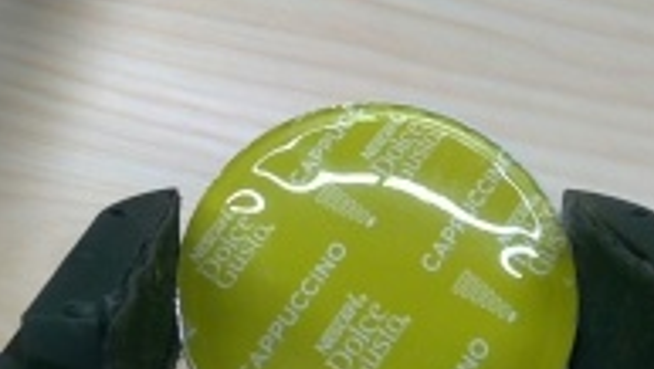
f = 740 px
Not the pixel distance, the real one: how far is pixel (221, 343) from pixel (49, 28)?
That's roughly 6.5 inches.
What distance separates pixel (221, 343) from the camera?
It's about 3.5 inches away.
Where along the depth axis is pixel (533, 103), counting from the camera?
It's about 8.2 inches away.
Based on this photo, what's the distance between pixel (343, 245) and pixel (533, 103)?
Approximately 5.3 inches.
pixel (49, 28) or pixel (310, 181) nearer to camera
The nearer one is pixel (310, 181).
what is distance between pixel (86, 211) and pixel (310, 181)
About 4.8 inches, straight-line.
the depth at pixel (86, 211)?
7.6 inches, roughly.
